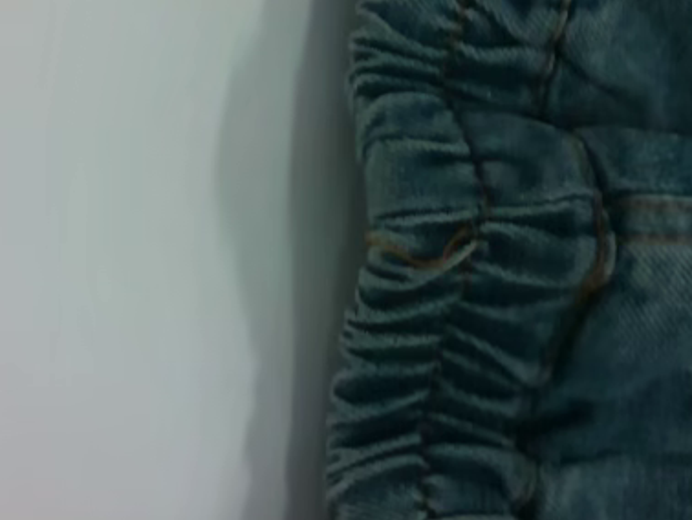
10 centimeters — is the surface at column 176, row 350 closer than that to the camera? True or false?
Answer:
False
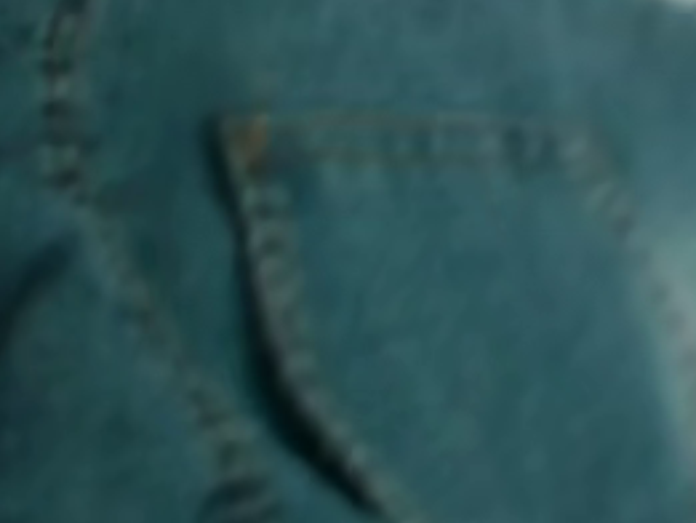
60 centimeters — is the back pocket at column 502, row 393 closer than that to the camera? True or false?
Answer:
True
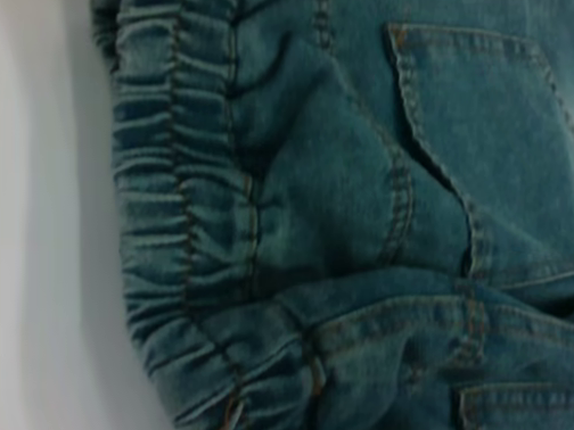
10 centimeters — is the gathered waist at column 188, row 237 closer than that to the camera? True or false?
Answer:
False
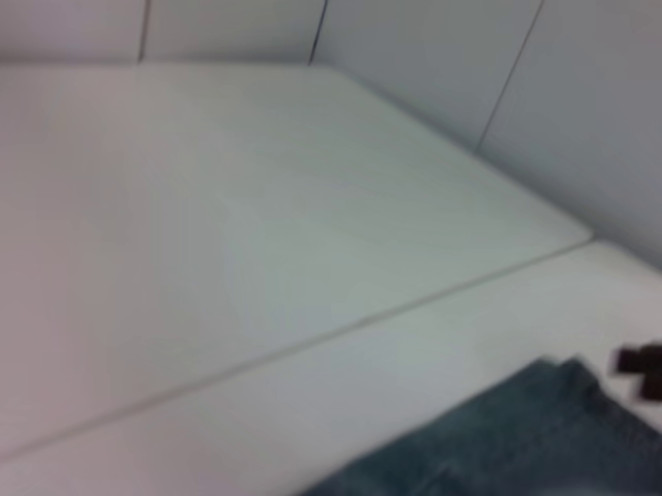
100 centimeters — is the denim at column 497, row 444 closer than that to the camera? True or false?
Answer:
True
